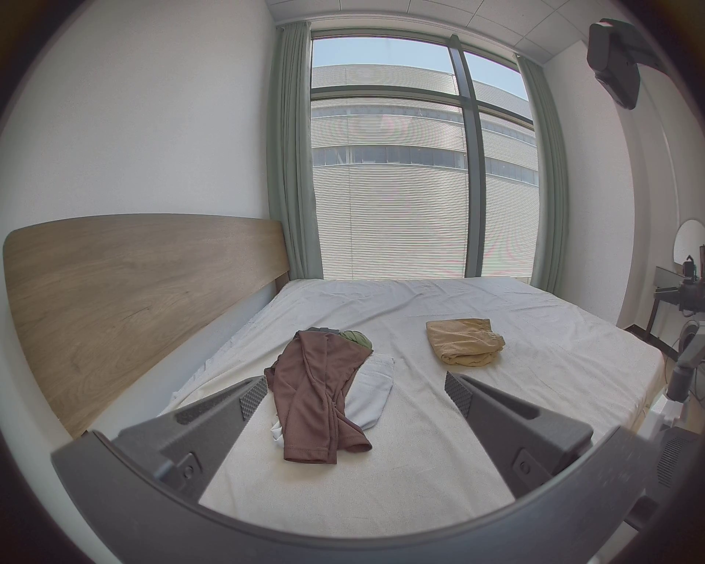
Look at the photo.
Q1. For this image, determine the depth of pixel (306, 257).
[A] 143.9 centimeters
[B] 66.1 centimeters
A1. [A] 143.9 centimeters

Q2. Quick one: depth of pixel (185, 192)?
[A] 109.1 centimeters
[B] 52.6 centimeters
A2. [B] 52.6 centimeters

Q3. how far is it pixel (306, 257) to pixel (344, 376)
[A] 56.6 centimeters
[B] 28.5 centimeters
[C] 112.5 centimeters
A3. [C] 112.5 centimeters

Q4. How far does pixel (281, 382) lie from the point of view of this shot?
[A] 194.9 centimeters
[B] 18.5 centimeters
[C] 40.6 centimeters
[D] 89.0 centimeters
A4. [C] 40.6 centimeters

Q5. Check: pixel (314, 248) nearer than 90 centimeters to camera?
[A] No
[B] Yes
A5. [A] No

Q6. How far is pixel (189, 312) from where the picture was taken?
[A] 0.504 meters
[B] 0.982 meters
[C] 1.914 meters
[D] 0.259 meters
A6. [A] 0.504 meters

